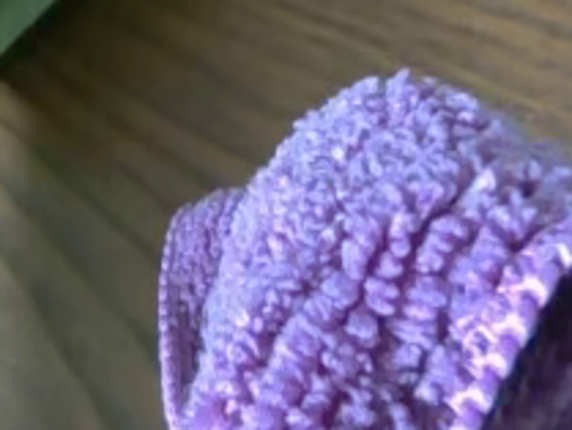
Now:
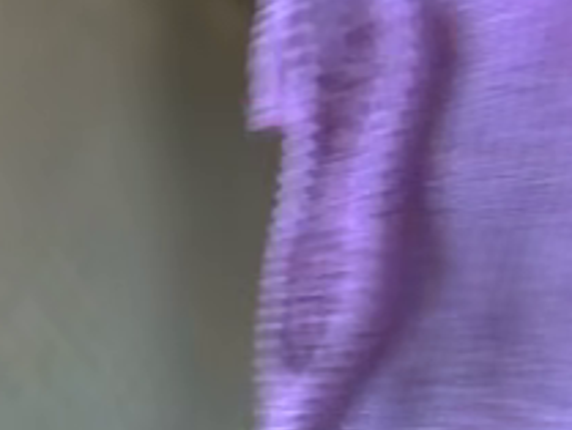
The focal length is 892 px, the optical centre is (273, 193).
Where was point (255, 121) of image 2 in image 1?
out of view
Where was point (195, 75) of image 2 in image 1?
[23, 424]
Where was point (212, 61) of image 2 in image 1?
[37, 410]
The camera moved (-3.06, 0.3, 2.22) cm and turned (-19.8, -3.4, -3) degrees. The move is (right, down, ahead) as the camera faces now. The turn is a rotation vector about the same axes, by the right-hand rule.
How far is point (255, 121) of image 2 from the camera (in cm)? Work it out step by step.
Match in image 1: out of view, so can't triangulate
Depth by eye ≈ 18.9 cm
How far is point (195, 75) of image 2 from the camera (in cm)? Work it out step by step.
Match in image 1: (23, 424)
Lens distortion: small
With the camera's turn undone = (23, 424) rotated by (19.8, 3.4, 3) degrees = (82, 98)
Disparity in x = 82 - 195 = -113 px
Pixels from centre = 82 - 273 = -191 px
Depth = (focal length · move right - pixels from centre · move ahead) / disparity = (892 · (-3.06) - (-191) · 2.22) / (-113) = (-2729.52 - (-424.02)) / (-113) = -2305.5 / (-113) = 20.4 cm
